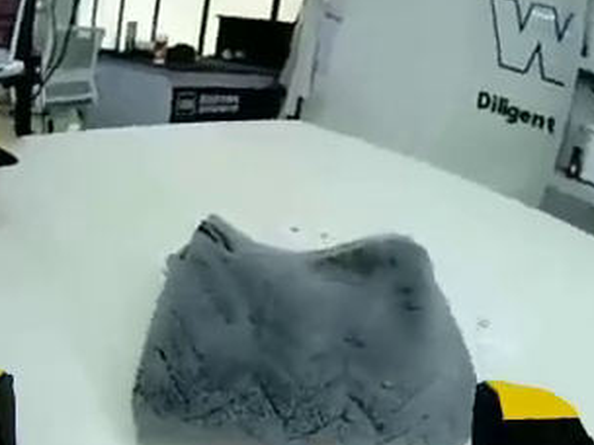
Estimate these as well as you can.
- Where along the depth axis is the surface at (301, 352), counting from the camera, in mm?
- About 199 millimetres
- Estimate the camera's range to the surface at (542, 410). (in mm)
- About 81 millimetres
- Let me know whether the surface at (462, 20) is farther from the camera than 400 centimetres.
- No
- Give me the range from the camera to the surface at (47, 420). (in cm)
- About 18 centimetres
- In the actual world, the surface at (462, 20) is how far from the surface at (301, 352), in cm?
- About 266 centimetres
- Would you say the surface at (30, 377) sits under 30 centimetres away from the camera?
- Yes
